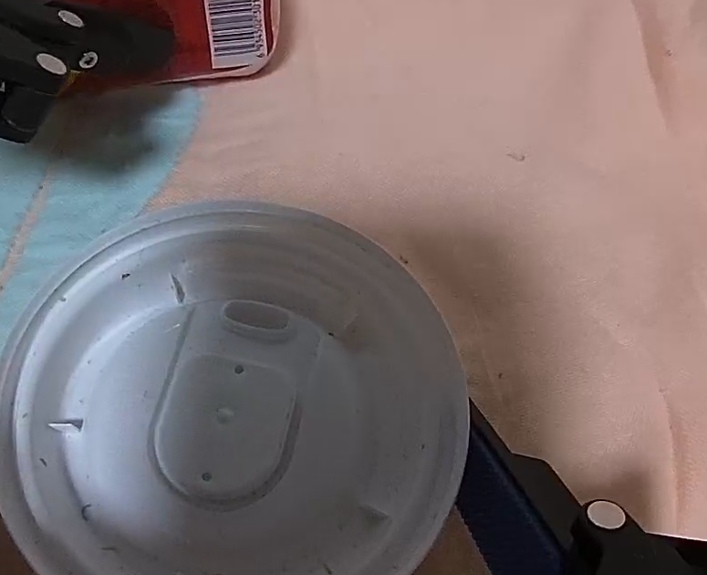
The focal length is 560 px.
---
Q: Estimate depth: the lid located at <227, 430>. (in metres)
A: around 0.106 meters
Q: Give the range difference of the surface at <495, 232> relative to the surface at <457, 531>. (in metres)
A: around 0.044 meters
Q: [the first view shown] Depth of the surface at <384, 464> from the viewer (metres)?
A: around 0.105 meters
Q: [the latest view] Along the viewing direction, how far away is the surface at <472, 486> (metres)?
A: around 0.102 meters
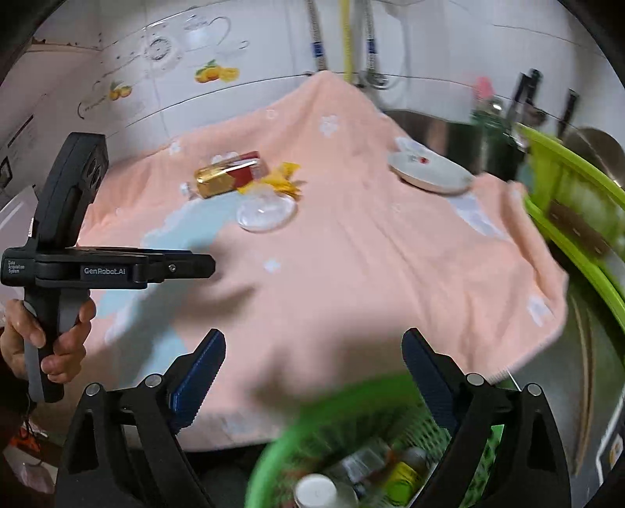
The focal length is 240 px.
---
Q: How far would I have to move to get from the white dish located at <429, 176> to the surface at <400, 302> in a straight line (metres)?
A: around 0.337 meters
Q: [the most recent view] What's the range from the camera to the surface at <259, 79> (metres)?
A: around 0.417 meters
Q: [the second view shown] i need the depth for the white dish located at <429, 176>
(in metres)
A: around 0.426 meters
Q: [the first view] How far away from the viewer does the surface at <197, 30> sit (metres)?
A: around 0.155 meters
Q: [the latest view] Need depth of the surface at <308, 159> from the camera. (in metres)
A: around 0.466 meters
